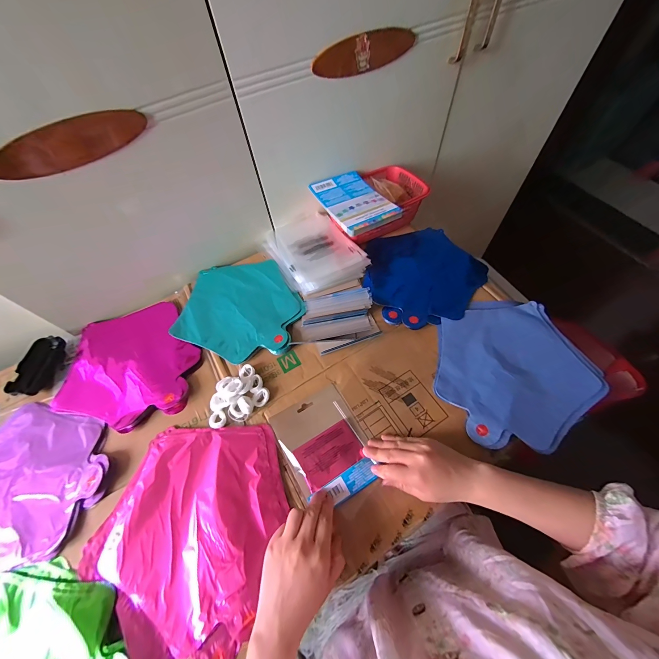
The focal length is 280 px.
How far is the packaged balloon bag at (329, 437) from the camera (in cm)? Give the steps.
Edges: (297, 403), (349, 498)
Physical span ≈ 16.0 cm
Apparent span = √((349 − 297)² + (498 − 403)²) = 108 px
Distance from the camera = focal length × physical span ÷ apparent span = 280 × 16.0 ÷ 108 = 41.5 cm
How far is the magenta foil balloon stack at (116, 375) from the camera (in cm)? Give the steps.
Edges: (51, 401), (187, 401)
Physical span ≈ 24.1 cm
Apparent span = 187 − 51 = 136 px
Distance from the camera = focal length × physical span ÷ apparent span = 280 × 24.1 ÷ 136 = 49.6 cm
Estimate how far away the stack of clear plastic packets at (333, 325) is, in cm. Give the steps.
Edges: (291, 343), (375, 321)
Physical span ≈ 15.5 cm
Apparent span = √((375 − 291)² + (343 − 321)²) = 87 px
Distance from the camera = focal length × physical span ÷ apparent span = 280 × 15.5 ÷ 87 = 49.9 cm
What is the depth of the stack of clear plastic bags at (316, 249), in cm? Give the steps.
Edges: (295, 220), (338, 285)
Physical span ≈ 16.5 cm
Apparent span = √((338 − 295)² + (285 − 220)²) = 78 px
Distance from the camera = focal length × physical span ÷ apparent span = 280 × 16.5 ÷ 78 = 59.2 cm
